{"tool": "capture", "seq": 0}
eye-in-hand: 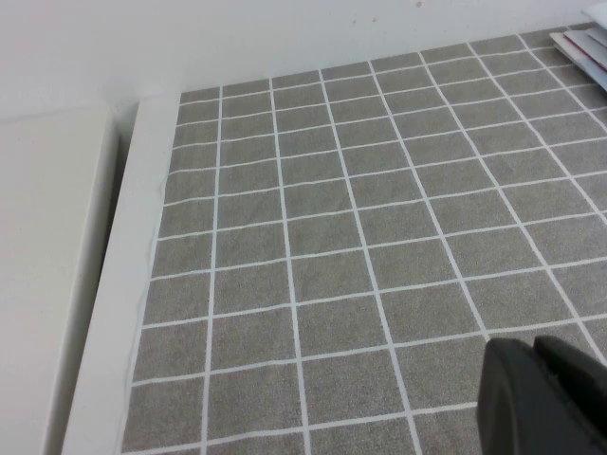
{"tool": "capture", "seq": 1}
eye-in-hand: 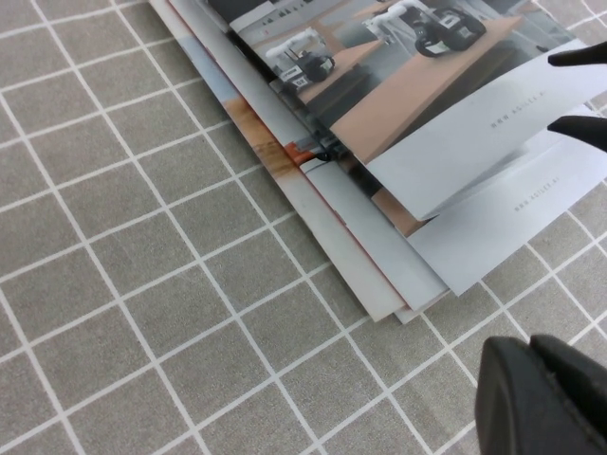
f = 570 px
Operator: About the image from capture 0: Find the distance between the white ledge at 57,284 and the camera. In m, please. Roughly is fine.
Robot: 0.40 m.
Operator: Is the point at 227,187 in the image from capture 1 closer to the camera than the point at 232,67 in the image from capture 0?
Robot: Yes.
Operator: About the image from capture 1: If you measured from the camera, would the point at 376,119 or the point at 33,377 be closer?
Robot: The point at 33,377.
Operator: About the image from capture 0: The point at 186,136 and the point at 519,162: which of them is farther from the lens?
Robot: The point at 186,136.
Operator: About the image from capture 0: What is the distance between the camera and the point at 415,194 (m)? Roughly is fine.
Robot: 0.42 m.
